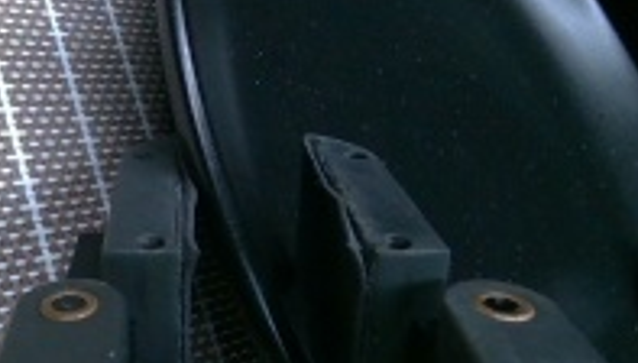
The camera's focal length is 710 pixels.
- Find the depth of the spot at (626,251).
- 22.6 cm
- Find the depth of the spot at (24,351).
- 6.0 cm
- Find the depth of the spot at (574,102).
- 23.7 cm
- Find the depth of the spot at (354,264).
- 8.1 cm
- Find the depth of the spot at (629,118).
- 24.3 cm
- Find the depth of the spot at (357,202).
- 8.9 cm
